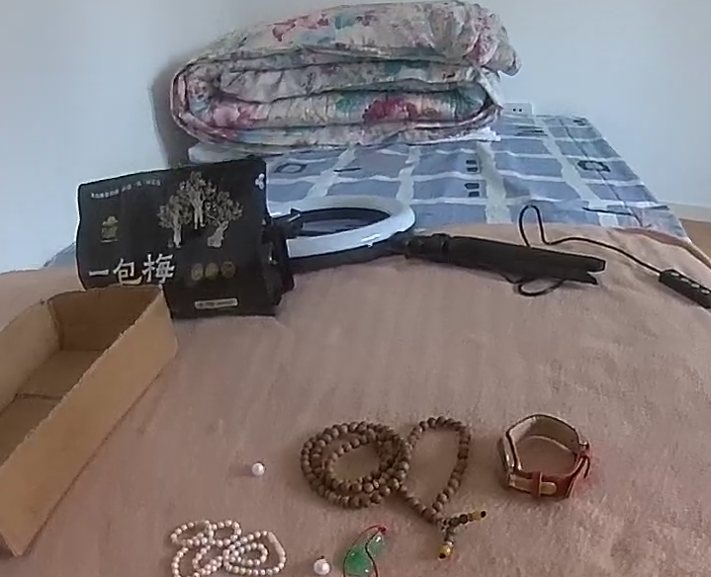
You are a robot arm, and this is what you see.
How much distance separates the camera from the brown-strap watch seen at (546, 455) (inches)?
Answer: Roughly 14 in from the viewpoint.
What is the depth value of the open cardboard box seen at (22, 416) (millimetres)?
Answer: Its depth is about 497 mm.
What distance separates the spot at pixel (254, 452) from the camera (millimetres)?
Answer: Estimated at 408 mm.
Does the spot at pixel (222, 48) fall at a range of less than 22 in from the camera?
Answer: no
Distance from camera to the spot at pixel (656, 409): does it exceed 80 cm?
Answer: no
